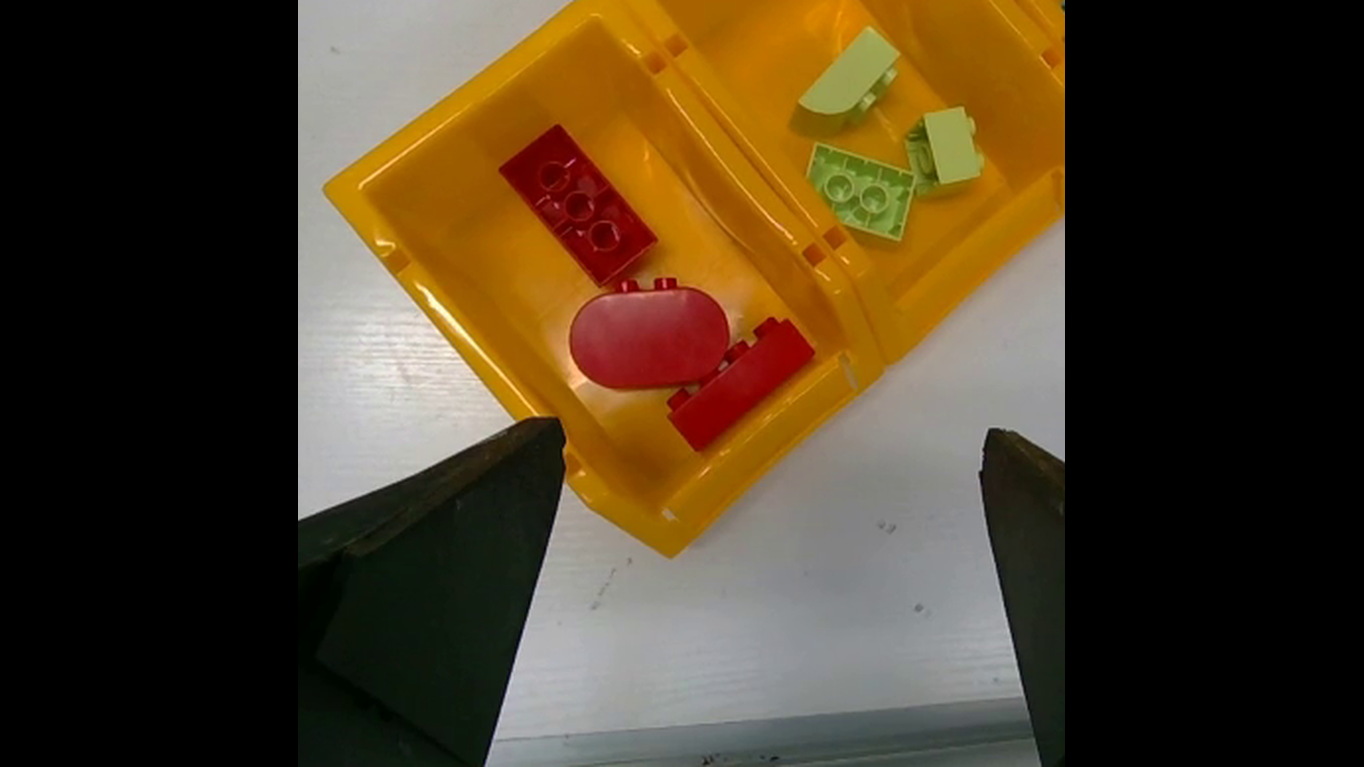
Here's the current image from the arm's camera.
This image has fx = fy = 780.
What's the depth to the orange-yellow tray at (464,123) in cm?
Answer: 26.4
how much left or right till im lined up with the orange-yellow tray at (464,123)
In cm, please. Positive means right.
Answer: -11.0
